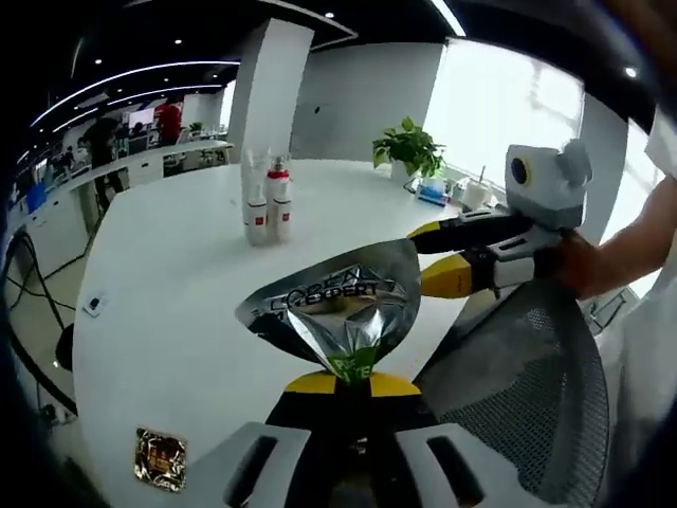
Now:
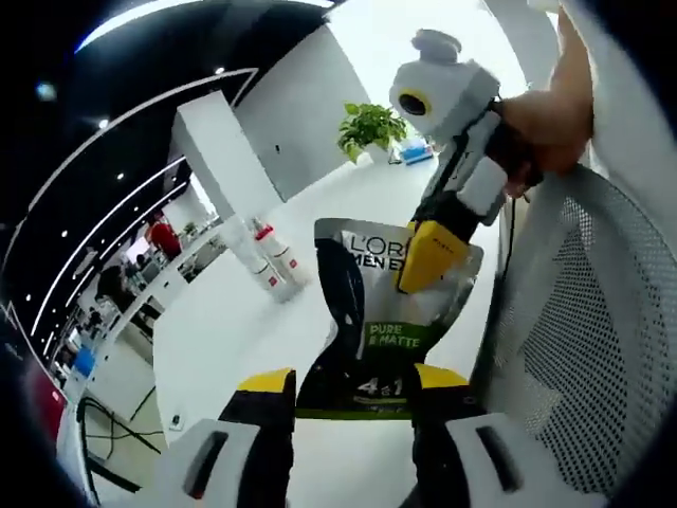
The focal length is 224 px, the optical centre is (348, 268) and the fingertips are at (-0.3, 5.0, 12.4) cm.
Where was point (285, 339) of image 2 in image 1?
[235, 283]
